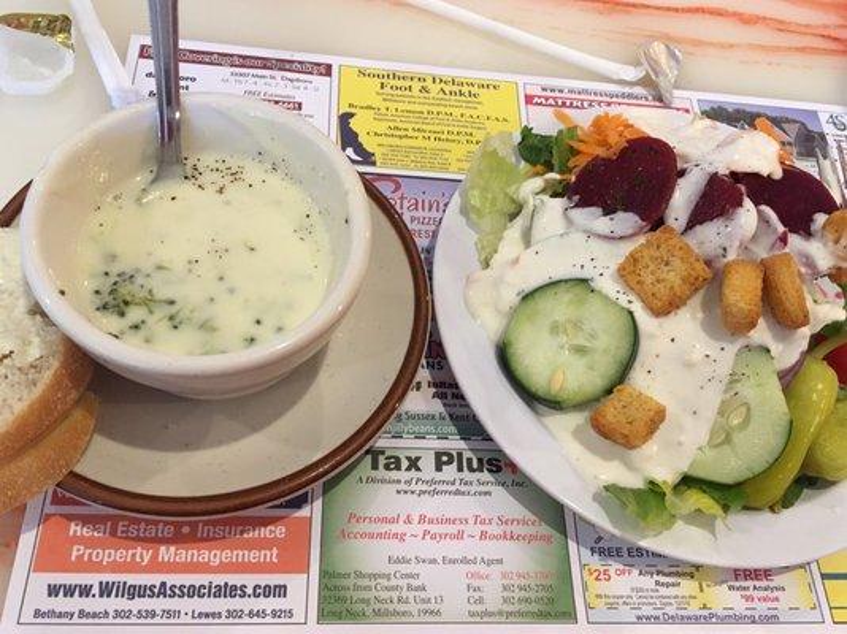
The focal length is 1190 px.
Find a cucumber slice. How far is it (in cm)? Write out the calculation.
Position in the image: (568, 344)
Edge pixels: (502, 357), (636, 330)
Apparent size = √((636 − 502)² + (357 − 330)²) = 137 px
Physical size ≈ 4.7 cm
Distance = focal length × physical size ÷ apparent size = 1190 × 4.7 ÷ 137 = 40.8 cm
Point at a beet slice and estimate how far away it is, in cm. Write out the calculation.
Position in the image: (630, 179)
Edge pixels: (570, 194), (674, 168)
Apparent size = √((674 − 570)² + (194 − 168)²) = 107 px
Physical size ≈ 3.8 cm
Distance = focal length × physical size ÷ apparent size = 1190 × 3.8 ÷ 107 = 42.3 cm
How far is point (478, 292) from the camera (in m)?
0.422
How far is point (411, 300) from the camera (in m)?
0.395
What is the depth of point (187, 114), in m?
0.378
